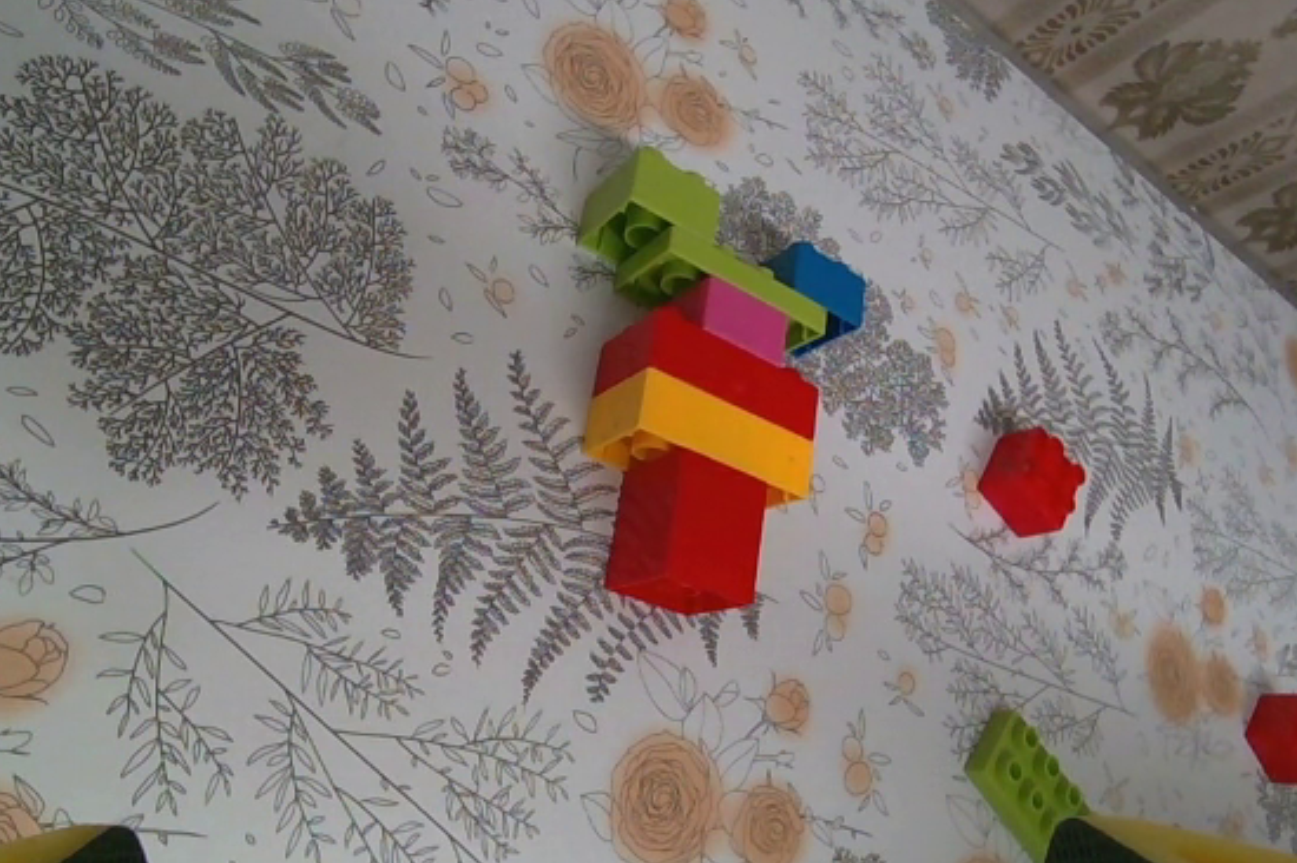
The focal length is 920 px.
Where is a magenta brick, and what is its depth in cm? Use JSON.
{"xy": [739, 314], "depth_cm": 27.9}
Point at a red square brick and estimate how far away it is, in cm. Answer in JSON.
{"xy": [689, 529], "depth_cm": 25.8}
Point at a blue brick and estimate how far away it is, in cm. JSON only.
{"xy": [828, 281], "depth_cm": 30.3}
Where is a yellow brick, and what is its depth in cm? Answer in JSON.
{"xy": [699, 430], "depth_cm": 26.5}
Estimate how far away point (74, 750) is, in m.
0.20
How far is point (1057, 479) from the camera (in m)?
0.37
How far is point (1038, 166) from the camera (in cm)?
44.3
